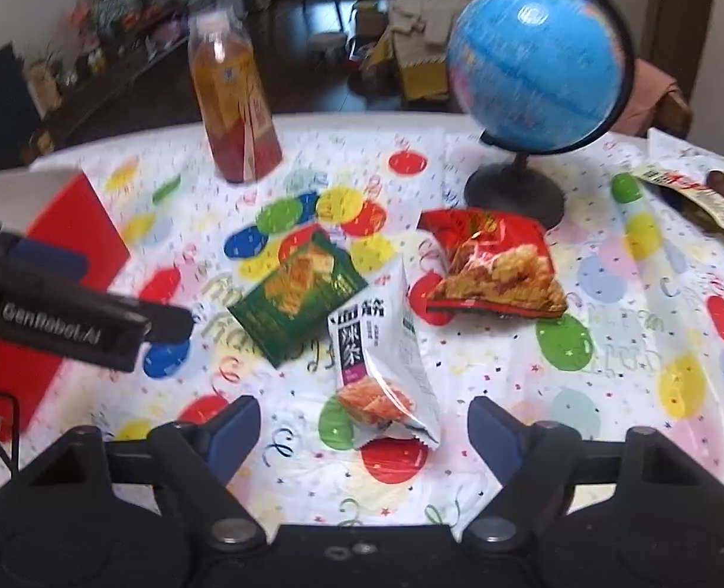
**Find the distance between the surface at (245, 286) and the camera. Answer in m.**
roughly 0.346 metres

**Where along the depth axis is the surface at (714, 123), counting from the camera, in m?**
roughly 0.682 metres

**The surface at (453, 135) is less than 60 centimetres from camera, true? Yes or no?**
yes

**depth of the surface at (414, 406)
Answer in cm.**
roughly 22.1 centimetres

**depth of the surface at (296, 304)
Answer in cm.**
roughly 28.5 centimetres

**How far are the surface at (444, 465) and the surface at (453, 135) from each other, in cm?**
roughly 36.6 centimetres

